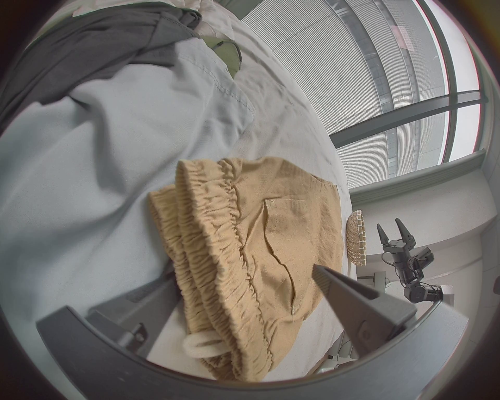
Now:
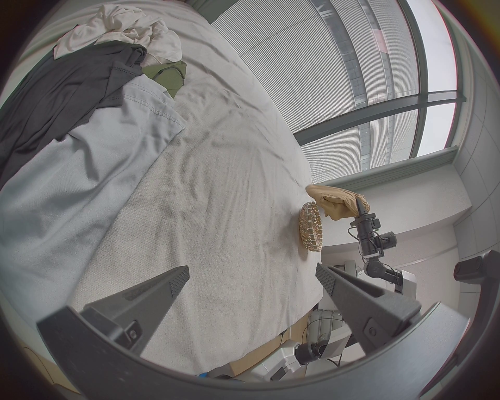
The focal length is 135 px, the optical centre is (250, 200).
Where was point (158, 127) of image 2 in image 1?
[228, 109]
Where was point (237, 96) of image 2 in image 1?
[288, 91]
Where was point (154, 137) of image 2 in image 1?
[223, 122]
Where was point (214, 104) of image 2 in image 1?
[271, 97]
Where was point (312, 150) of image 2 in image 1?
[348, 153]
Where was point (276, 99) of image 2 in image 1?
[311, 98]
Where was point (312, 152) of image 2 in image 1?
[348, 155]
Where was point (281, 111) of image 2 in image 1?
[317, 111]
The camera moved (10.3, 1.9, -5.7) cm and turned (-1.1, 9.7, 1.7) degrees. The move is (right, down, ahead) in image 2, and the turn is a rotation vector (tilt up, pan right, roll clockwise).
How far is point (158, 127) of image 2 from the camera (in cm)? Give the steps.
Match in image 1: (228, 109)
Lens distortion: too large to triangulate
Depth by eye ≈ 18.1 cm
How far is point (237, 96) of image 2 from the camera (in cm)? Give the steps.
Match in image 1: (288, 91)
Lens distortion: too large to triangulate
Depth by eye ≈ 44.1 cm
